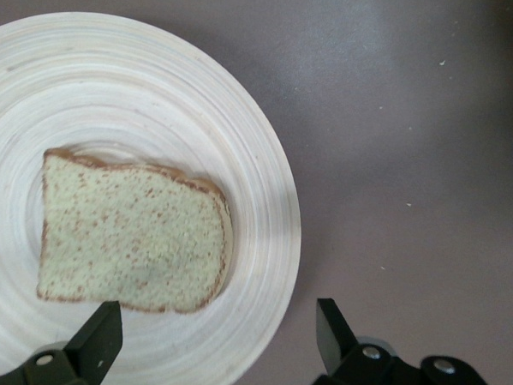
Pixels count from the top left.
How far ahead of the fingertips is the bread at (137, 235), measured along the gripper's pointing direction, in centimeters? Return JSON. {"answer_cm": 8.5}
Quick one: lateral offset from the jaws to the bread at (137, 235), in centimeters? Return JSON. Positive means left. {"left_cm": 6.5}
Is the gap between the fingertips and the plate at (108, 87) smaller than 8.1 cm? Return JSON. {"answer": false}
